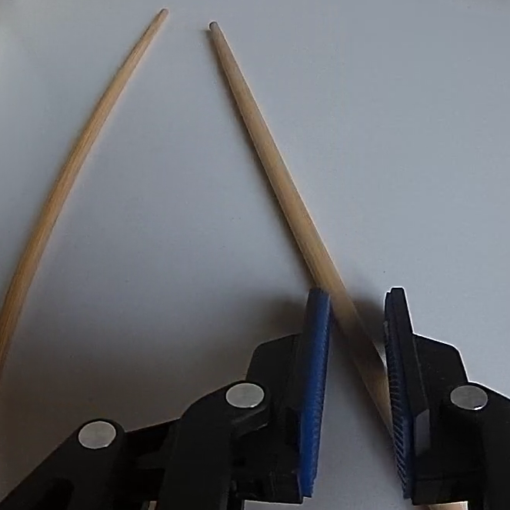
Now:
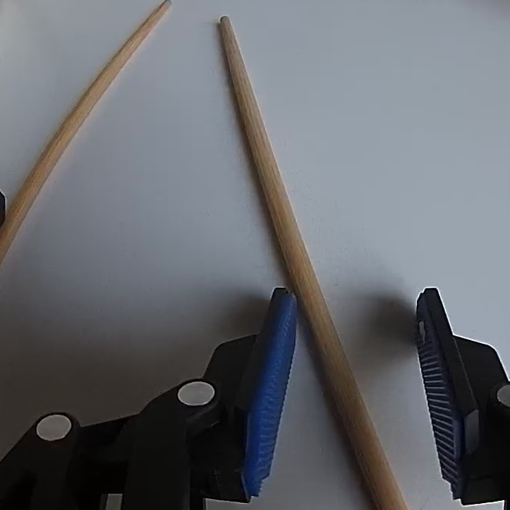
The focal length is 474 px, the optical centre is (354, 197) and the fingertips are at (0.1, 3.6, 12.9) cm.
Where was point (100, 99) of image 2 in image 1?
[110, 113]
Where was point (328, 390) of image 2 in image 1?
[364, 387]
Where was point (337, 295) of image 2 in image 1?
[361, 292]
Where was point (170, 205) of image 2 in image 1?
[189, 214]
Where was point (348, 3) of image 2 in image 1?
out of view
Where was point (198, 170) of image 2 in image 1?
[211, 177]
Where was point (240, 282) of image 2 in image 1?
[265, 286]
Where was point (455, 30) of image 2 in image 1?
[450, 12]
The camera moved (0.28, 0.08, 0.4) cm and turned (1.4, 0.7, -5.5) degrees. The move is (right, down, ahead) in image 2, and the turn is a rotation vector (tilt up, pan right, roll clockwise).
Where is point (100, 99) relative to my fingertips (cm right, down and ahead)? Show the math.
Match in image 1: (110, 113)
Lens distortion: noticeable, but triangulation still works here
Without the rotation = (110, 113) rotated by (-1.4, -0.7, 5.5) degrees = (112, 101)
Disparity in x = 112 - 100 = 12 px
Pixels from centre = 112 - 354 = -242 px
Depth = (focal length * move right - pixels from centre * move ahead) / disparity = (474 * 0.28 - (-242) * 0.4) / 12 = (132.72 - (-96.8)) / 12 = 229.52 / 12 = 19.1 cm
Right of the camera ~ -11.6 cm
Down from the camera ~ -4.5 cm
Offset = (right, down, depth) - fingertips = (-11.6, -4.5, 19.1) - (0.1, 3.6, 12.9) = (-11.7, -8.1, 6.2) cm
Would the fingertips close on that exact spot? no
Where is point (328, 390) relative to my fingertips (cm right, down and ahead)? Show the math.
Match in image 1: (364, 387)
Lens distortion: too large to triangulate
Estimated depth ~ 11.6 cm
Right of the camera ~ -0.7 cm
Down from the camera ~ 5.0 cm
Offset = (right, down, depth) - fingertips = (-0.7, 5.0, 11.6) - (0.1, 3.6, 12.9) = (-0.8, 1.4, -1.3) cm
Would the fingertips close on that exact spot? yes
